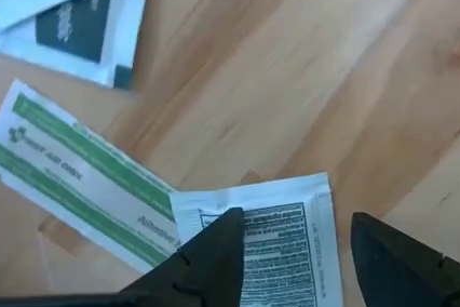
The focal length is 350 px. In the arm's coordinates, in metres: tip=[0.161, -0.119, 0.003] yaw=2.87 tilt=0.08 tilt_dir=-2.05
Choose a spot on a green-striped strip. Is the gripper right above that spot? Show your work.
Green-striped strip: at (83, 178)
Where the gripper would land: (300, 217)
Gap right in the picture ≈ -0.073 m
Gap up in the picture ≈ 0.013 m
Picture right, in the arm's axes = (cos(yaw), sin(yaw)) = (cos(2.87), sin(2.87)) = (-0.963, 0.268)
Picture up, in the arm's axes = (-sin(yaw), cos(yaw)) = (-0.268, -0.963)
Move = gap right × picture right + gap up × picture up = -0.073 × (-0.963, 0.268) + 0.013 × (-0.268, -0.963) = (0.067, -0.032) m
Goal = tip + move = (0.161, -0.119) + (0.067, -0.032) = (0.228, -0.151) m
Length of the move = √(0.067² + (-0.032)²) = 0.074 m
Lined up (within 0.02 m)? 0.074 ≥ 0.02, so no
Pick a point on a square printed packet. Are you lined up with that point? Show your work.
Square printed packet: at (283, 259)
Where the gripper would land: (300, 217)
Gap right in the picture ≈ -0.005 m
Gap up in the picture ≈ -0.016 m
Picture right, in the arm's axes = (cos(yaw), sin(yaw)) = (cos(2.87), sin(2.87)) = (-0.963, 0.268)
Picture up, in the arm's axes = (-sin(yaw), cos(yaw)) = (-0.268, -0.963)
Move = gap right × picture right + gap up × picture up = -0.005 × (-0.963, 0.268) + (-0.016) × (-0.268, -0.963) = (0.009, 0.014) m
Goal = tip + move = (0.161, -0.119) + (0.009, 0.014) = (0.170, -0.105) m
Length of the move = √(0.009² + 0.014²) = 0.017 m
Lined up (within 0.02 m)? 0.017 < 0.02, so yes
